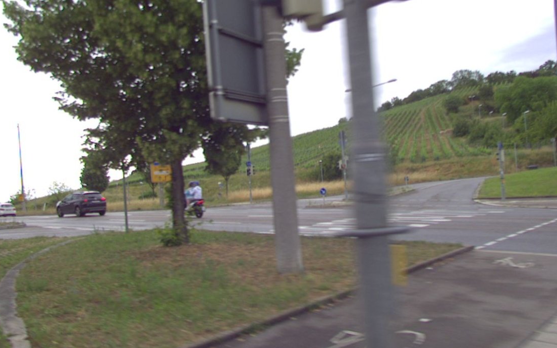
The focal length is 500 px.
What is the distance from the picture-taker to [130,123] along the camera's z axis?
1004 cm

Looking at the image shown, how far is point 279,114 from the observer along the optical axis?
7.72 metres

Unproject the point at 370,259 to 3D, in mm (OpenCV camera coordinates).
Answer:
(1528, 1376, 8269)

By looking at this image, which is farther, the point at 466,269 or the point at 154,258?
the point at 154,258

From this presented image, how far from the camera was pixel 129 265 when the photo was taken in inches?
315

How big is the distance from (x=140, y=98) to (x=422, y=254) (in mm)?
6809

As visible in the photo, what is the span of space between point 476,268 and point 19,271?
7.77 metres

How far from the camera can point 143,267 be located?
853cm

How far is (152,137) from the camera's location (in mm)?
10828

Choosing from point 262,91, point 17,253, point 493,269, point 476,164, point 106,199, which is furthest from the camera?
point 476,164

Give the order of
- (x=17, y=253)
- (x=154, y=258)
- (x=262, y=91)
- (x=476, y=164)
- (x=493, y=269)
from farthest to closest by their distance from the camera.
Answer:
(x=476, y=164)
(x=17, y=253)
(x=154, y=258)
(x=262, y=91)
(x=493, y=269)

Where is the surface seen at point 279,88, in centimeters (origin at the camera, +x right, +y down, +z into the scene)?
(2, -127, 777)

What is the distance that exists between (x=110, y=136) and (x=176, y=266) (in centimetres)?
351

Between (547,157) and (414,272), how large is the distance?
212 ft

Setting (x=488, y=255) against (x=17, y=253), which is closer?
(x=488, y=255)

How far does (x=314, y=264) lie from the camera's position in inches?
316

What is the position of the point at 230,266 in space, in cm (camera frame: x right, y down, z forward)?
(-80, 150, 836)

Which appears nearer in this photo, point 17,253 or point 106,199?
point 17,253

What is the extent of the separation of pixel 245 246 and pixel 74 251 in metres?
3.77

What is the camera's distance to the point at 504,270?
7.15m

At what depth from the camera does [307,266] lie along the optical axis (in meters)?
7.66

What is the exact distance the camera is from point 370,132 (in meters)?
2.31

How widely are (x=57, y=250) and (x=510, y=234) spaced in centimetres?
1016
